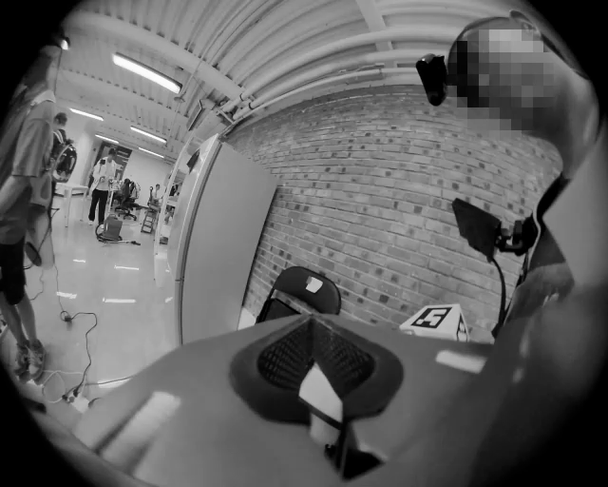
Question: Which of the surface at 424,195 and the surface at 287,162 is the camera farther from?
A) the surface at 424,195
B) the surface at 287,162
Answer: B) the surface at 287,162

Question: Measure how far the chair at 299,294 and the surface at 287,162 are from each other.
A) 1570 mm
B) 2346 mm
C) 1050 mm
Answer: C) 1050 mm

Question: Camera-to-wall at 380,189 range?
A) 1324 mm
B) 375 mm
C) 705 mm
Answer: C) 705 mm

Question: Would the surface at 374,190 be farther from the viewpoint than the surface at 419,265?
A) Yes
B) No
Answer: A) Yes

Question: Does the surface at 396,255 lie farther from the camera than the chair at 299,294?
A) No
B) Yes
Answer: A) No

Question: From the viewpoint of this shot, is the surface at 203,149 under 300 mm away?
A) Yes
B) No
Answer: B) No

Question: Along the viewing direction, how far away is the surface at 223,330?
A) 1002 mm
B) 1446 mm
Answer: A) 1002 mm

